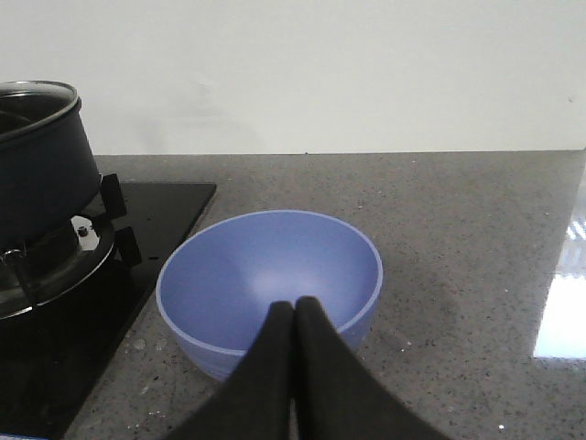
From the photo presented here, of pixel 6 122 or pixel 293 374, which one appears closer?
pixel 293 374

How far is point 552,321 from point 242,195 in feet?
1.14

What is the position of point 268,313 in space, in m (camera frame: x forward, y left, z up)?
(0.102, 0.006, -0.023)

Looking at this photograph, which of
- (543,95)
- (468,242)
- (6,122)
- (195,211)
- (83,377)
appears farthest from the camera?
(543,95)

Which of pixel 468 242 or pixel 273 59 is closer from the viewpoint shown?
pixel 468 242

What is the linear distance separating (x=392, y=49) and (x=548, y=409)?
429 mm

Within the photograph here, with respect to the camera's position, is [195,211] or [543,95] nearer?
[195,211]

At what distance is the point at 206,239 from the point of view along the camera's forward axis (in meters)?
0.34

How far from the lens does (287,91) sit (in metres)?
0.60

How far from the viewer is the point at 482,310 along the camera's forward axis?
35.4 centimetres

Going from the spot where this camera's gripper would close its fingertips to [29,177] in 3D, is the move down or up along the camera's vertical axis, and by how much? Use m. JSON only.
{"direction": "up", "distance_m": 0.057}

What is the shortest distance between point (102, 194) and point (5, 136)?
14.8 cm

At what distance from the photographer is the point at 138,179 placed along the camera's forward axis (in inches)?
23.69

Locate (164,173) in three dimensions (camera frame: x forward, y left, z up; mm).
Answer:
(610, 180, 50)

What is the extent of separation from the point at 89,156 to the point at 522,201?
44.4 centimetres

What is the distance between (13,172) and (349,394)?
35.0cm

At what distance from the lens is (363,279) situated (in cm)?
31.5

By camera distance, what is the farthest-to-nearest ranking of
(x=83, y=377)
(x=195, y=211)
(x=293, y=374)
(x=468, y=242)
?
(x=195, y=211), (x=468, y=242), (x=83, y=377), (x=293, y=374)

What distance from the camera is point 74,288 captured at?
40.1 cm

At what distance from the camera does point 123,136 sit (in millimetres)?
669

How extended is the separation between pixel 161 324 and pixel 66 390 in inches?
3.15

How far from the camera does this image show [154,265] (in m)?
0.43

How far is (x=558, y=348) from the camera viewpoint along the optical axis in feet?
1.04

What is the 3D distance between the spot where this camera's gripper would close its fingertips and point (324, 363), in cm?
3.6

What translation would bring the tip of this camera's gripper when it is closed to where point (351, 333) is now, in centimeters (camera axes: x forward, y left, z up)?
(13.5, -3.0, -3.7)

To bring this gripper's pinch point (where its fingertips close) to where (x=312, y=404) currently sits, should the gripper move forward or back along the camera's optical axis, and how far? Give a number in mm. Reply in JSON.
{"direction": "back", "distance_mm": 47}

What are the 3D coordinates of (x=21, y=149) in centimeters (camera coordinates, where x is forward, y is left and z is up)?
(33.6, 20.4, 4.5)
